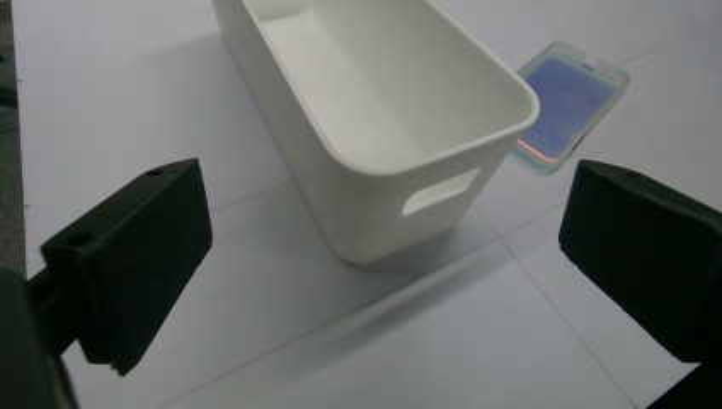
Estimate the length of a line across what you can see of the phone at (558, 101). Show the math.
Real size ≈ 7.9 cm
Edge pixels: (521, 68), (589, 128)
Size in pixels = √((589 − 521)² + (128 − 68)²) = 91 px
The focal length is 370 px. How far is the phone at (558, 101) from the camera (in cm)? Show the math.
Depth = focal length × real size / size in pixels = 370 × 7.9 / 91 = 32.1 cm
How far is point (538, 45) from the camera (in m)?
0.35
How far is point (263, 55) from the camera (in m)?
0.18
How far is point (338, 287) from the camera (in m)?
0.21
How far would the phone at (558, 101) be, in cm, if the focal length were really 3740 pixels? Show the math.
Depth = focal length × real size / size in pixels = 3740 × 7.9 / 91 = 324.7 cm
